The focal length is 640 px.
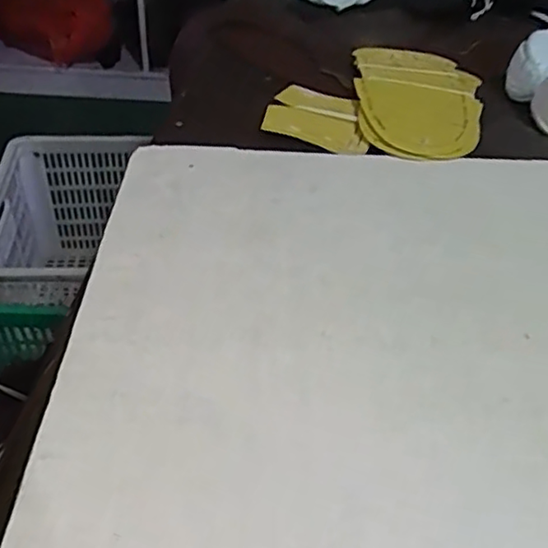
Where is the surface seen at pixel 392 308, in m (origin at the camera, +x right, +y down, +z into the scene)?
(0.064, 0.019, 0.343)

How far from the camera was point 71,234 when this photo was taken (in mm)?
1493

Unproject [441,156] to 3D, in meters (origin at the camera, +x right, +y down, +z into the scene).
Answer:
(0.126, -0.088, 0.478)

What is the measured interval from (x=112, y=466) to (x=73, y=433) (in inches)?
0.96

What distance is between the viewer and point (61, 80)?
2.150 m

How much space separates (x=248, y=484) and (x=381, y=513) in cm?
5.6

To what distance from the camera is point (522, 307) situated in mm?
352

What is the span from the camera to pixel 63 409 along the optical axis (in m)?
0.287

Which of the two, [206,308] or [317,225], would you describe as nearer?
[206,308]

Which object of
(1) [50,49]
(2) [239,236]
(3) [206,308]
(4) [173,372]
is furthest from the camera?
(1) [50,49]

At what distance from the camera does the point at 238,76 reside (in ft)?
1.910

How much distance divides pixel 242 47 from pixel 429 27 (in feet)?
0.689

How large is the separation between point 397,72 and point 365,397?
36.4 cm

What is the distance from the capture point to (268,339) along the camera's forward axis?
327 mm

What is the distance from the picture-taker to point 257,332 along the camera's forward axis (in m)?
0.331

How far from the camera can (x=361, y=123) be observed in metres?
0.496

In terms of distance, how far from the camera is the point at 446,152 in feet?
1.562

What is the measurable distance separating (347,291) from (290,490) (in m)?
0.123

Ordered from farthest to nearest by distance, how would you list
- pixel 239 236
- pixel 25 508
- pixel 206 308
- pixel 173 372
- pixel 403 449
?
pixel 239 236 > pixel 206 308 > pixel 173 372 > pixel 403 449 > pixel 25 508

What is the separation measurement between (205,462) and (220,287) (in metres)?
0.110

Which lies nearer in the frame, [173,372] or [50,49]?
[173,372]

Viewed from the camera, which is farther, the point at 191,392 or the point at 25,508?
the point at 191,392

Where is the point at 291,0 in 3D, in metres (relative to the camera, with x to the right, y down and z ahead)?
(0.021, -0.323, 0.757)
